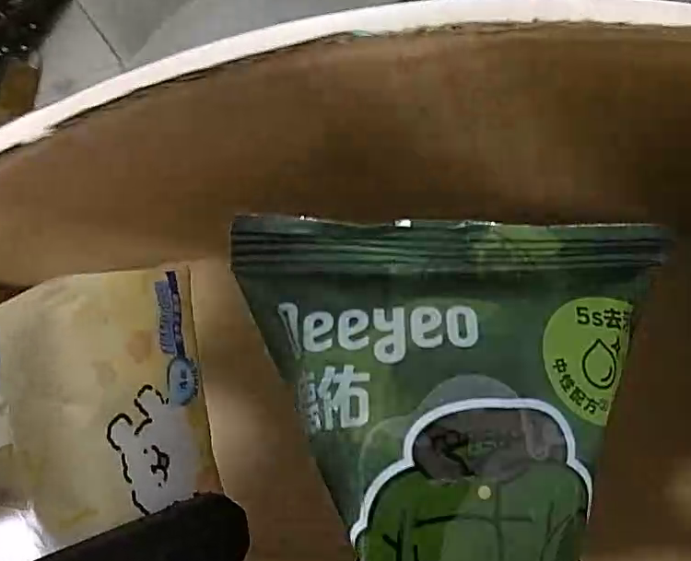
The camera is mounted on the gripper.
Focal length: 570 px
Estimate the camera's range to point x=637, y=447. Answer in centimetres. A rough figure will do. 16
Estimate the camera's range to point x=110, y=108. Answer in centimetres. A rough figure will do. 12
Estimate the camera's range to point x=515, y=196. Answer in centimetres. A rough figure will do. 15
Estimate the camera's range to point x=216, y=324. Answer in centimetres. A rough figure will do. 22
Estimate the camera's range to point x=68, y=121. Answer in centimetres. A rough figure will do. 13
